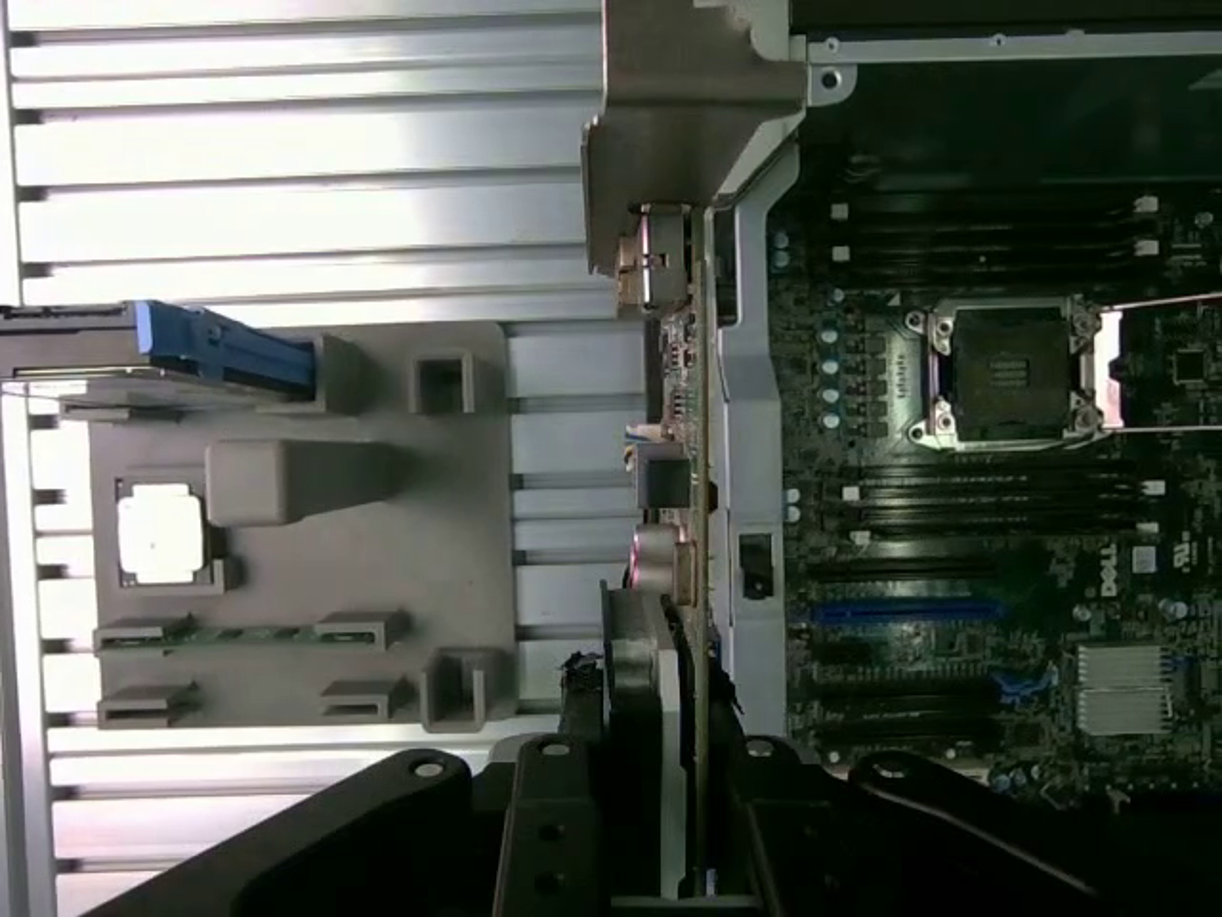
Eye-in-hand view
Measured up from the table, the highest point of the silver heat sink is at 25mm.
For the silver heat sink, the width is 45mm.
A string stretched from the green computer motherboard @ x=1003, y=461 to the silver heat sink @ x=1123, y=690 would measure 128mm.
